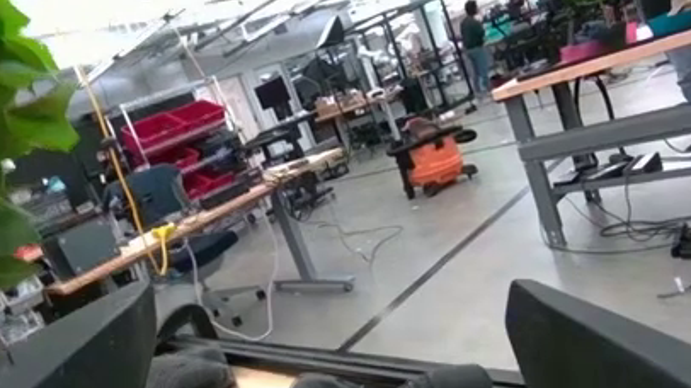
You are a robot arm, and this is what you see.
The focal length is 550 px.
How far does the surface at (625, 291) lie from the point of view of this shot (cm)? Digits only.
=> 220.8
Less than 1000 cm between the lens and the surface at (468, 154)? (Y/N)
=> Y
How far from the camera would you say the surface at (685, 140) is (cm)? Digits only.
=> 261.3
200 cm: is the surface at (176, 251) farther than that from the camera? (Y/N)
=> Y
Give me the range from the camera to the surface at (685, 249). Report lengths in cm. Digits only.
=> 235.1
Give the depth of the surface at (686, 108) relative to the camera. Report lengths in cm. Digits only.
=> 233.9
